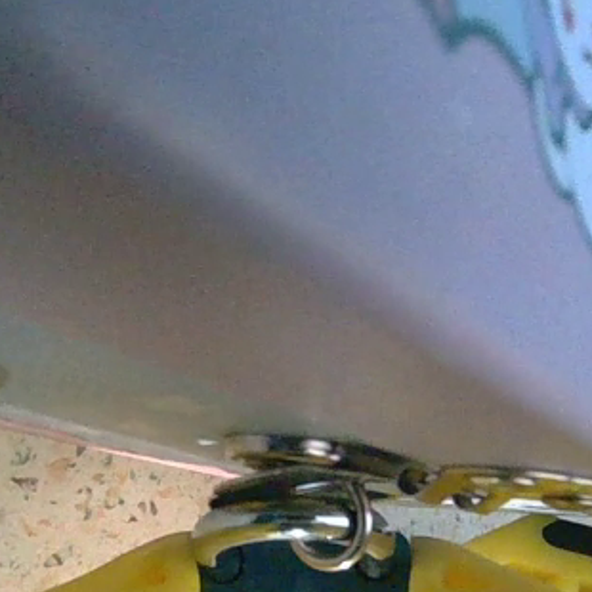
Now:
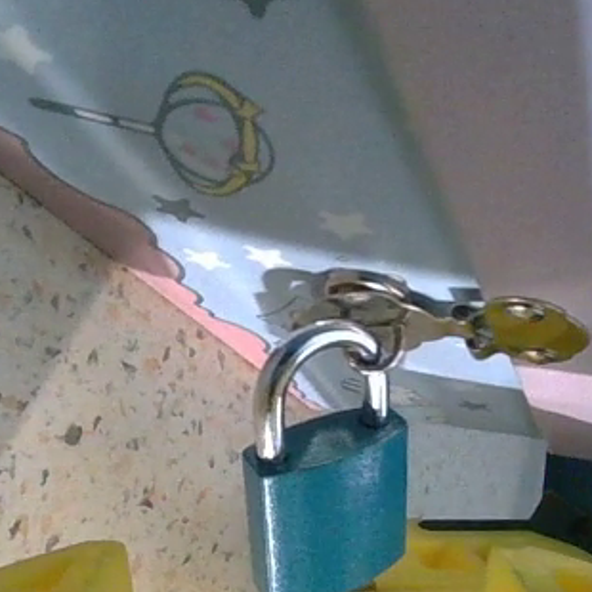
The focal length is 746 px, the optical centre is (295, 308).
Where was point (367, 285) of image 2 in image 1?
moved
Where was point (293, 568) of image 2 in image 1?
moved
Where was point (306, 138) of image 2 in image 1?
moved
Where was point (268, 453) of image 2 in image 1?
moved
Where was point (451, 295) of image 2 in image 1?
moved
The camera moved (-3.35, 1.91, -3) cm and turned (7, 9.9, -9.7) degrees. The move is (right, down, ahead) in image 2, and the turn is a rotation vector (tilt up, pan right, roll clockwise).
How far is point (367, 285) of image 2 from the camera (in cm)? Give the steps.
In image 1: it moved, so can't triangulate
Depth by eye ~ 10.0 cm
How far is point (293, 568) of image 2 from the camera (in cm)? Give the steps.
In image 1: it moved, so can't triangulate
Depth by eye ~ 10.5 cm
